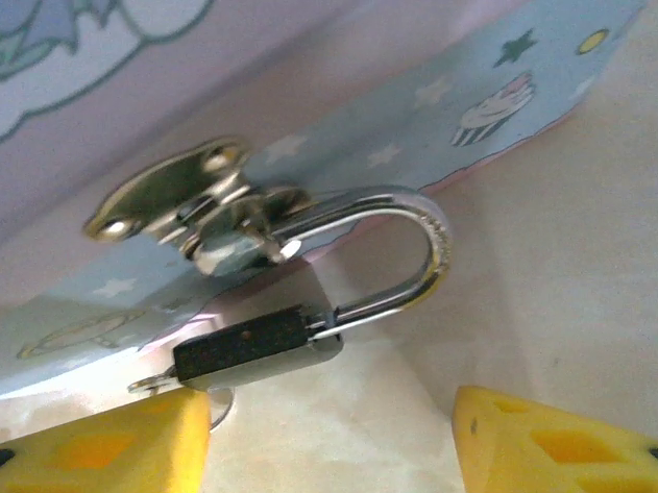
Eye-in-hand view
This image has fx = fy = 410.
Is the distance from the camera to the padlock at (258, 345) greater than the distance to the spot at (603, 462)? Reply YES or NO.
YES
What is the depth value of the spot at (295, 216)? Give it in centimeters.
7.2 centimeters
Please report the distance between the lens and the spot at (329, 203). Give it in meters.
0.071 meters
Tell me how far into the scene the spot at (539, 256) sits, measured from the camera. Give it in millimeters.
98 millimeters
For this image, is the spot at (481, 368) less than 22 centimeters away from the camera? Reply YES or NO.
YES
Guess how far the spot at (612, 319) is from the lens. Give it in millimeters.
91 millimeters
